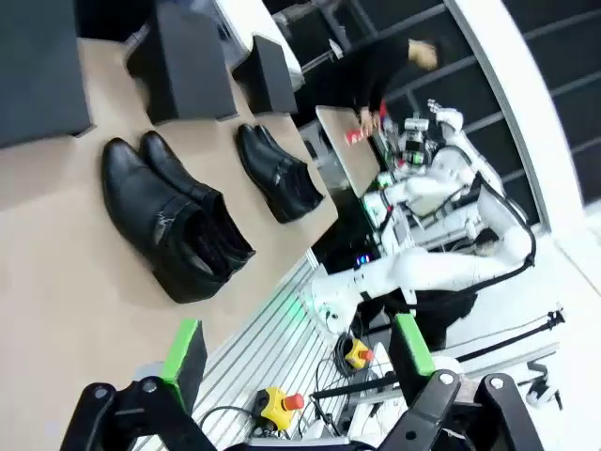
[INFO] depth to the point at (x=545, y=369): 77 cm
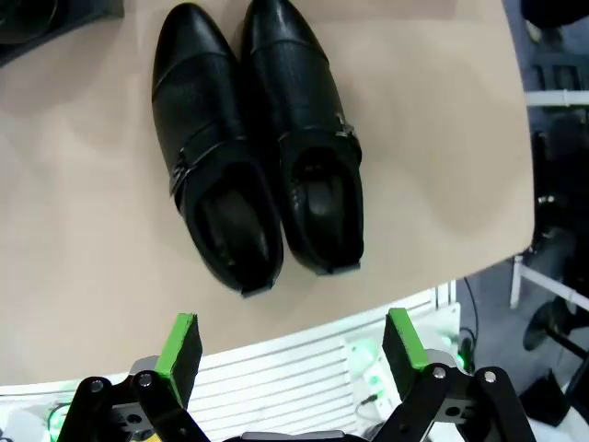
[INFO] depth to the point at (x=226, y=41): 27 cm
